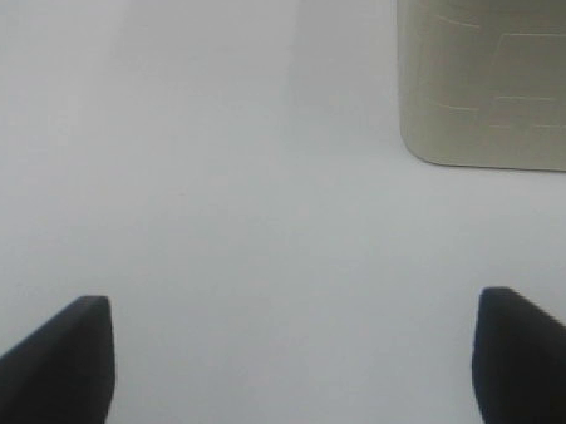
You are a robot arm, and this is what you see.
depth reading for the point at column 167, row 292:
40.5 cm
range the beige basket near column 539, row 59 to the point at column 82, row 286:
31.2 cm
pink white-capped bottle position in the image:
pink white-capped bottle not found
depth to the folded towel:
folded towel not visible
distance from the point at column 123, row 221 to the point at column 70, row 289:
5.8 cm
